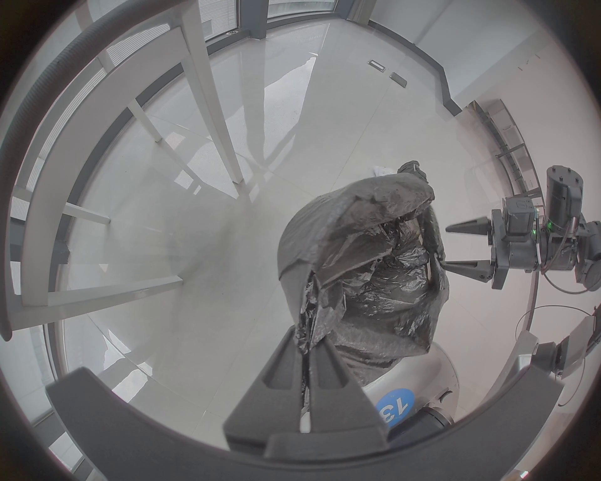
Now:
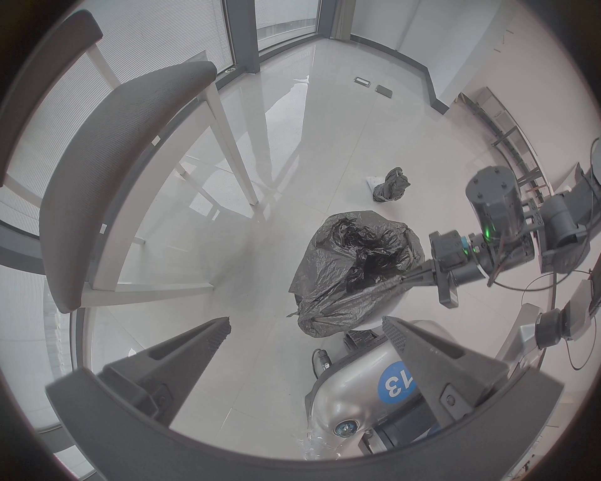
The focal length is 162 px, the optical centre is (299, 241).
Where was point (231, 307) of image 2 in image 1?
[204, 305]
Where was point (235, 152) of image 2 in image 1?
[217, 108]
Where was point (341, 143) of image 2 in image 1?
[349, 124]
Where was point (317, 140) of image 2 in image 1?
[322, 116]
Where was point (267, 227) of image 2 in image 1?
[252, 212]
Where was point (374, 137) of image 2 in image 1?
[385, 124]
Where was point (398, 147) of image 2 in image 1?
[408, 139]
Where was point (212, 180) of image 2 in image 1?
[192, 150]
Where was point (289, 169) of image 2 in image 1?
[285, 145]
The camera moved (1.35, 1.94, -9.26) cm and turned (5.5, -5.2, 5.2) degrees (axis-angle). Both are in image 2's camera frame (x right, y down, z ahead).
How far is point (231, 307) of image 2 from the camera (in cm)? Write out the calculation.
In image 1: (204, 305)
Lens distortion: too large to triangulate
Depth ≈ 47.4 cm
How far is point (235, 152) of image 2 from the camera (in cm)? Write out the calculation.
In image 1: (217, 108)
Lens distortion: too large to triangulate
Depth ≈ 31.3 cm
